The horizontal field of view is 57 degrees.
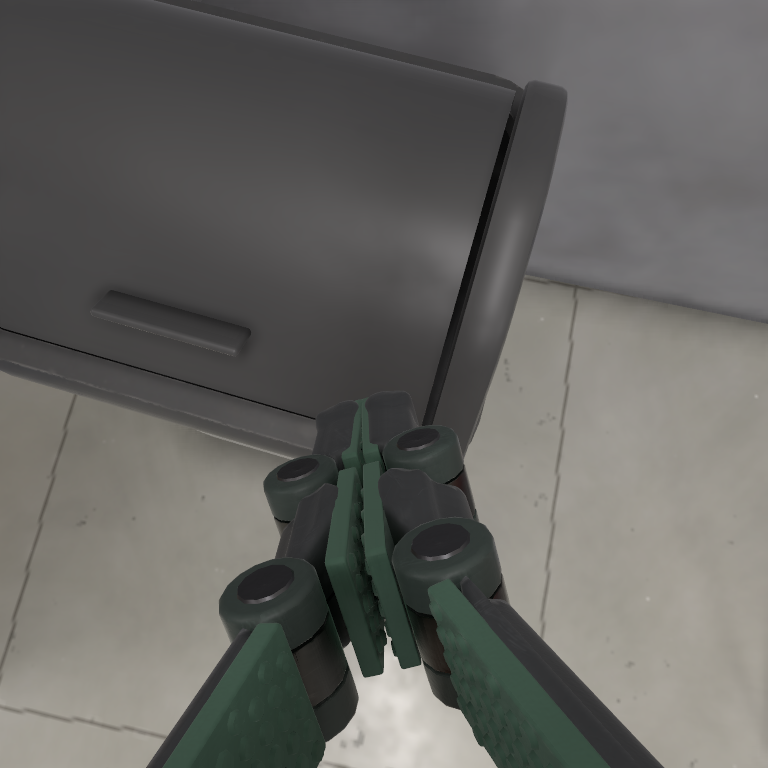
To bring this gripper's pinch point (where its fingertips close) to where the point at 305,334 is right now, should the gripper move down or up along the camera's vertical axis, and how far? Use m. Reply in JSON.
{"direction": "up", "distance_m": 0.044}

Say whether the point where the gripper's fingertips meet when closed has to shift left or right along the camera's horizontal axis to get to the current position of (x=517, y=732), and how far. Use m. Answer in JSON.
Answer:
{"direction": "right", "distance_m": 0.017}

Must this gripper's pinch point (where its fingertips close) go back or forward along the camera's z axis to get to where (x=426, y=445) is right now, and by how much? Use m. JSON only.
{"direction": "back", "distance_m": 0.028}

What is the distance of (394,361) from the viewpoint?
0.339 m

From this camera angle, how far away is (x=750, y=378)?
0.797 metres

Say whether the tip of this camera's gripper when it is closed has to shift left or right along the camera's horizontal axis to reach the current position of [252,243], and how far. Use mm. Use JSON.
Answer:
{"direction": "left", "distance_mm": 58}

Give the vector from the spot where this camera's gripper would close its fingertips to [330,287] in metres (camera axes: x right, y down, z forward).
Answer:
(-0.022, -0.065, 0.157)

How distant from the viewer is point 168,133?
1.066ft

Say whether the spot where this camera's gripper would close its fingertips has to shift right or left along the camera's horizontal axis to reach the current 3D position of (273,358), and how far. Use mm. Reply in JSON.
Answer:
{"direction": "left", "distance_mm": 53}

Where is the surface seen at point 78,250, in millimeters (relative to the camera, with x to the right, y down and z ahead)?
(-148, -65, 343)

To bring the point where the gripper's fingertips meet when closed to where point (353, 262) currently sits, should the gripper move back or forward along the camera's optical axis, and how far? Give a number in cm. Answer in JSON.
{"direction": "forward", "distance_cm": 15.2}

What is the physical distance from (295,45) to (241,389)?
0.178 metres

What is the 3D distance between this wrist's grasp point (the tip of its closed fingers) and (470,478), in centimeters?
61.7

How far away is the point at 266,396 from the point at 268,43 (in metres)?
0.178

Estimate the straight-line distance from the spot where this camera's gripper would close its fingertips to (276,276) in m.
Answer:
0.181

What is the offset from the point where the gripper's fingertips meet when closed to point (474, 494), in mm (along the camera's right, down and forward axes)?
(100, 99, 600)

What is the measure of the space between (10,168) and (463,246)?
0.707 feet

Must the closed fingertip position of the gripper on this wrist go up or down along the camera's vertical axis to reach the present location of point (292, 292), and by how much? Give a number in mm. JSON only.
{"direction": "up", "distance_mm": 63}

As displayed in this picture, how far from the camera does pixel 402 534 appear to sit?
0.400 feet

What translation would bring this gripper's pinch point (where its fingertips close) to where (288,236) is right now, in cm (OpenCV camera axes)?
(-4.1, -8.8, 15.4)
